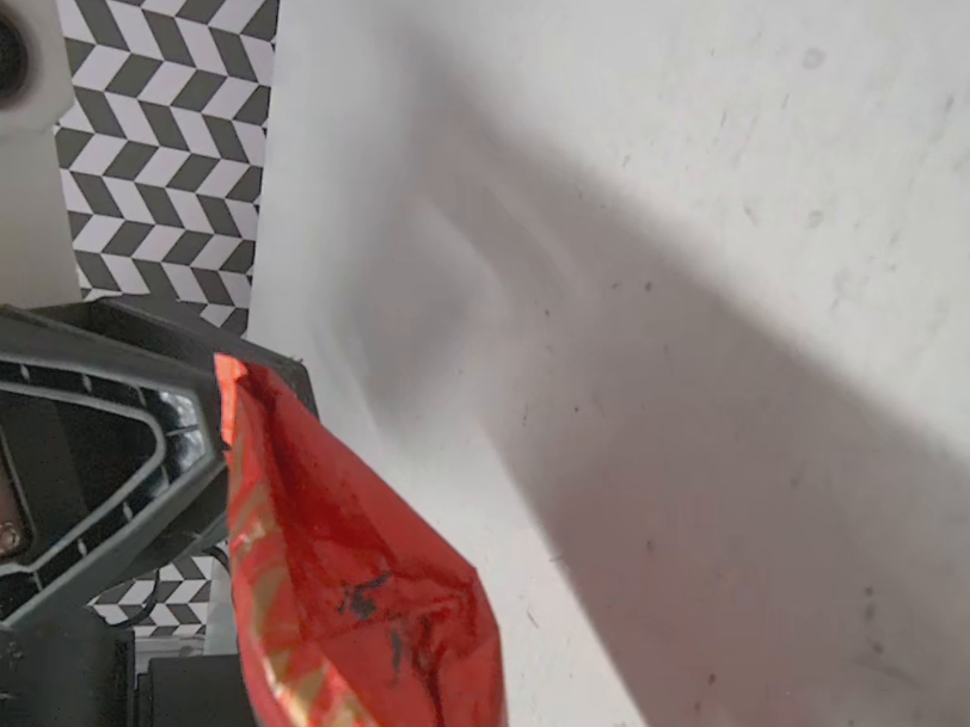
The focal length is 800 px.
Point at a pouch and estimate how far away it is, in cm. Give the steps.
Pixel: (343, 620)
Endpoints: (242, 665), (498, 627)
Size in the image = √((498 − 242)² + (665 − 627)²) = 259 px
True size ≈ 3.3 cm
Depth = focal length × true size ÷ size in the image = 800 × 3.3 ÷ 259 = 10.2 cm
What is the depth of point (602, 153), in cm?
14.4
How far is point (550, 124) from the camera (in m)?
0.160
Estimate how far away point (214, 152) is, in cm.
51.6
